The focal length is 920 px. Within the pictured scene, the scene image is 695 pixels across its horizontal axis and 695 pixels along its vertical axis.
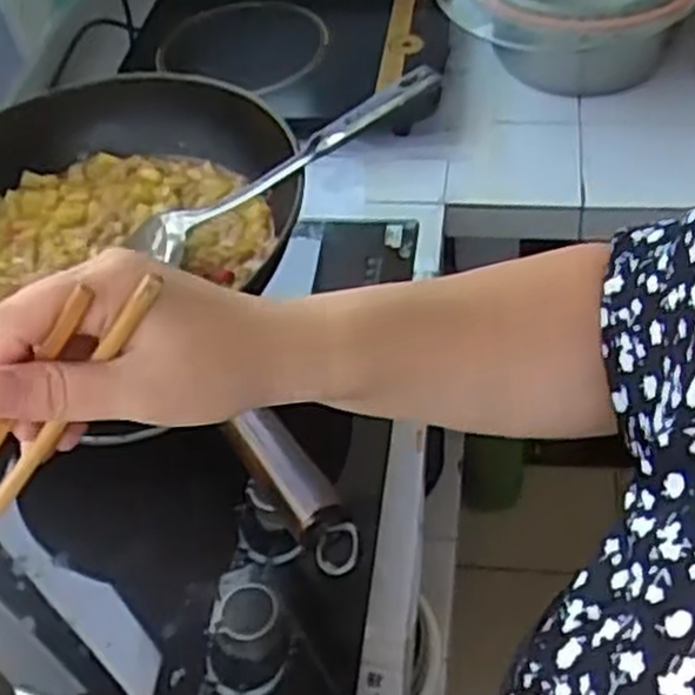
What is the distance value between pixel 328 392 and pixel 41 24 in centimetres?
89.6

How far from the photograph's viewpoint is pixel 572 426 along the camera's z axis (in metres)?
0.443

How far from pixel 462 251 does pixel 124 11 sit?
621mm

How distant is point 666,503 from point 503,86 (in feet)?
2.905

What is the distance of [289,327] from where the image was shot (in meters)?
0.371

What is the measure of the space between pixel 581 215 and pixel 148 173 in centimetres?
46.4

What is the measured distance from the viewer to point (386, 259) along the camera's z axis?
84.4 cm

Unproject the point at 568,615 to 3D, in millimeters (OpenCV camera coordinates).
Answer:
(82, 99, 340)

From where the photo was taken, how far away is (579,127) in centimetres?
105.6

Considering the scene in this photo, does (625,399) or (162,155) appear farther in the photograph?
(162,155)

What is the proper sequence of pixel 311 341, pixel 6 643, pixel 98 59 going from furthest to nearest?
pixel 98 59 > pixel 6 643 > pixel 311 341

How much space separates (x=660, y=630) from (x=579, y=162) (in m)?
0.794

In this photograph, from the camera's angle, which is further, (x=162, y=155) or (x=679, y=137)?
(x=679, y=137)

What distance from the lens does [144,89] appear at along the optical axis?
0.801 metres

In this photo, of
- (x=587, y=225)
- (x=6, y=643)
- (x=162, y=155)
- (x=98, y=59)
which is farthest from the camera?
(x=98, y=59)

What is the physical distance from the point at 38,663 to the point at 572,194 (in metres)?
0.688

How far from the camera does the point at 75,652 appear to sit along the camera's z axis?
2.039 feet

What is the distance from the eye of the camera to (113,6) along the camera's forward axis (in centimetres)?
127.0

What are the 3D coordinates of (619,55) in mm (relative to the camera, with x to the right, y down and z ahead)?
(323, -347, 1059)

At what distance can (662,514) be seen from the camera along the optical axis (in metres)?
0.323

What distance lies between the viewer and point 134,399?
1.120ft

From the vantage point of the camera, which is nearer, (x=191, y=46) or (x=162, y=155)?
(x=162, y=155)

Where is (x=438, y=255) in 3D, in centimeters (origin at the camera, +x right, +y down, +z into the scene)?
(9.9, -10.0, 98.8)
